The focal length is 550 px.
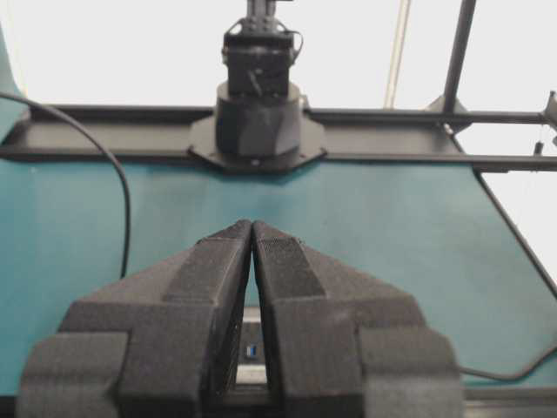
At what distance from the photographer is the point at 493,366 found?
406 mm

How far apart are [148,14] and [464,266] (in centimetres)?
77.2

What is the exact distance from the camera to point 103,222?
0.564m

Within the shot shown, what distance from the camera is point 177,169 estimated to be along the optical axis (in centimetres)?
67.2

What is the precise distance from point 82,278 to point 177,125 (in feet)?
1.186

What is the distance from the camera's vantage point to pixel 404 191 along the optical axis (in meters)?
0.642

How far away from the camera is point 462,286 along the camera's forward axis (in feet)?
1.599

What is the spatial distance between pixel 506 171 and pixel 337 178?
0.746 ft

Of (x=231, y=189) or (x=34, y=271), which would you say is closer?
(x=34, y=271)

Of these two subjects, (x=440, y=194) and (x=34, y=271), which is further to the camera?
(x=440, y=194)

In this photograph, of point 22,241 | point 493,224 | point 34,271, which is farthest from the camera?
point 493,224

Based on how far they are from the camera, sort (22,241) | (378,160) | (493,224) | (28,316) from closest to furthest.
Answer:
1. (28,316)
2. (22,241)
3. (493,224)
4. (378,160)

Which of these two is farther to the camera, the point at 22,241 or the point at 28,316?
the point at 22,241

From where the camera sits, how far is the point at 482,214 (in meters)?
0.599

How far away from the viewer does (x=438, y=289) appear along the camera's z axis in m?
0.482

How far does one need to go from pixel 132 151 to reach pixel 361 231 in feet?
1.010

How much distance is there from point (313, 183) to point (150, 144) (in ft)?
0.755

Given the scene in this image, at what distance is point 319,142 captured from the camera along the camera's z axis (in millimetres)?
727

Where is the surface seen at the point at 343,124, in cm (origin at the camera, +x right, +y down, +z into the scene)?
(11.0, -11.9, 81.6)

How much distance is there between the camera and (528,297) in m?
0.475

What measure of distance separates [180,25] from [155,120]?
315 mm

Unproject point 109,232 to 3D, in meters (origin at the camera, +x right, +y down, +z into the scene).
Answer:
(-0.158, 0.026, 0.548)

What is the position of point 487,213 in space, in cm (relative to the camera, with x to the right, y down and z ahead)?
(23.8, 0.9, 60.1)
